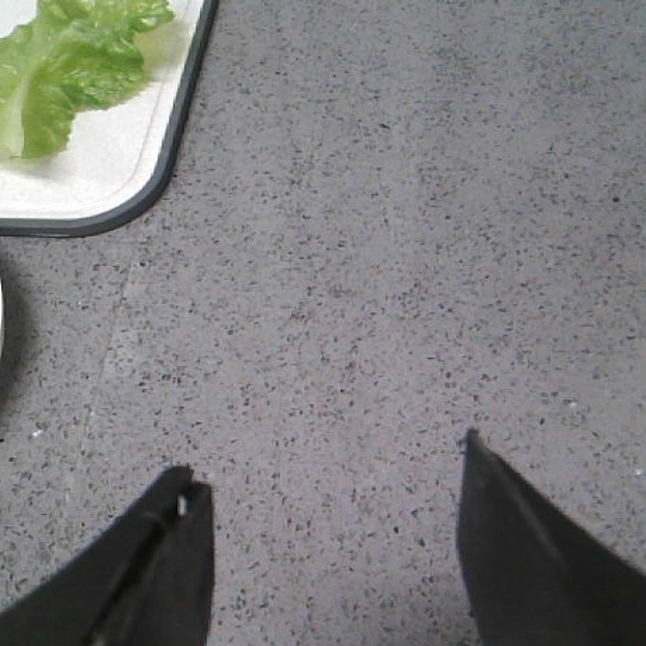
[request] Which direction and how far sideways to align the fingertips with the lettuce? Answer in m.
[reply] 0.144 m left
[request] For alignment with the lettuce, how much vertical motion in the tool frame does the gripper need? Answer in m.
[reply] 0.071 m up
[request] Tell me how much farther the gripper must advance to line up with the lettuce. Answer in m.
[reply] 0.326 m
